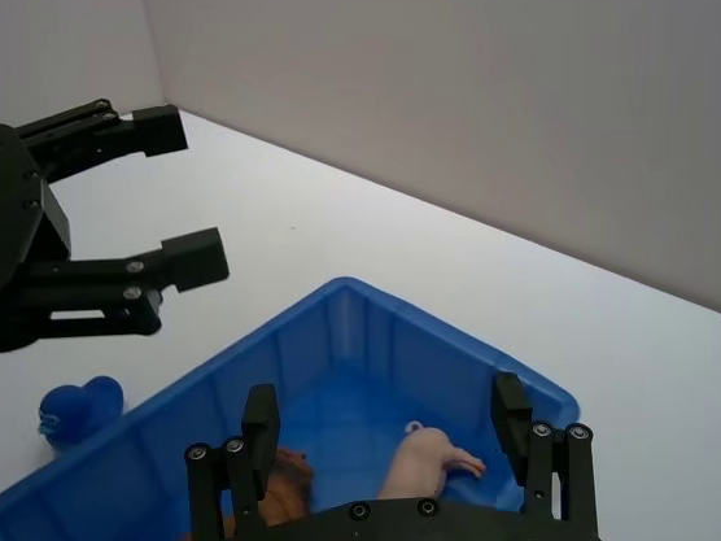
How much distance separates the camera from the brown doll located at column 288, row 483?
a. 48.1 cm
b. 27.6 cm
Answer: b
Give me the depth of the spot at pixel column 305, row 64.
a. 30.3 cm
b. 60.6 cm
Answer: b
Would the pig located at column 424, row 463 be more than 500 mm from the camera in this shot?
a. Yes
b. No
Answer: b
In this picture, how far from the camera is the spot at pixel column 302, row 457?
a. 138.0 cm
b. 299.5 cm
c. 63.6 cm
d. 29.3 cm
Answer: d
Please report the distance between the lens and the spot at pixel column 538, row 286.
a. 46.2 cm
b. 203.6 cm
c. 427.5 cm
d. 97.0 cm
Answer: a
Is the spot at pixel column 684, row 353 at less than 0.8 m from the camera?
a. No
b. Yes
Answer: b
